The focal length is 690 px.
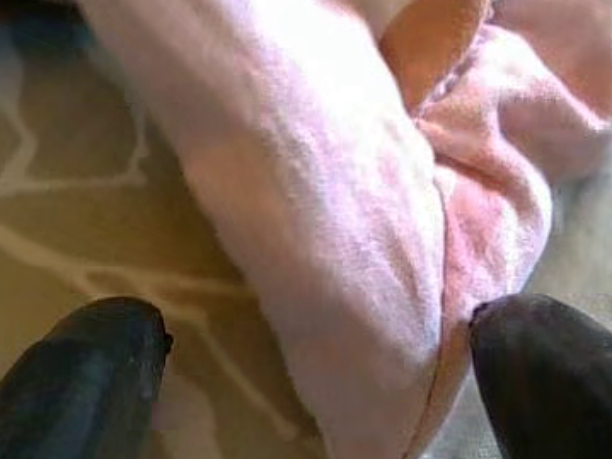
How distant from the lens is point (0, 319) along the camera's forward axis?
111mm

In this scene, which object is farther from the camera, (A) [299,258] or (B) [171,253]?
(B) [171,253]

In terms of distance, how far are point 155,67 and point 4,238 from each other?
0.167 feet

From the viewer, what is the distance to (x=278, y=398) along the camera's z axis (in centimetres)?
11.1

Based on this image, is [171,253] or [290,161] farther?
[171,253]

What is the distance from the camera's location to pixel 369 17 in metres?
0.099

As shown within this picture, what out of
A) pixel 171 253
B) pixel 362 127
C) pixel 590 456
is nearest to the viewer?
pixel 590 456

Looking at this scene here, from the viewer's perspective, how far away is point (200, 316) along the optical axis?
0.113 m

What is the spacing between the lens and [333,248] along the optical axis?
0.284ft

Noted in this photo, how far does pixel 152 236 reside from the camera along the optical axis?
0.115 metres

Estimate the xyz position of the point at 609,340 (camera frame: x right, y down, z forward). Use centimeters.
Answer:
(3.6, 1.3, 8.2)

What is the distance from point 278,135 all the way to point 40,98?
56mm

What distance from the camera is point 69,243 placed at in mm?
112

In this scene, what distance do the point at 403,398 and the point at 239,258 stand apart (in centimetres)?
3.2

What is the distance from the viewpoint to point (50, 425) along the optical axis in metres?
0.062

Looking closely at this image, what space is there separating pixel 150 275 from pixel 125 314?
0.015 meters

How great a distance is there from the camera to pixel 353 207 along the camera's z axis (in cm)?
8.7

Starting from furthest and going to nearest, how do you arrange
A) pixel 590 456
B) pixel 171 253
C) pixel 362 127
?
pixel 171 253, pixel 362 127, pixel 590 456

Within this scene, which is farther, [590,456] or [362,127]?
[362,127]

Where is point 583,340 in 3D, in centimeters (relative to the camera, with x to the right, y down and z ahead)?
(3.3, 1.3, 8.2)

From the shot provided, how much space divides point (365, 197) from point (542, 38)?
5.0 centimetres

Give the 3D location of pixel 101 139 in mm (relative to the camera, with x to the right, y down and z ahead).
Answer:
(-35, -15, 117)
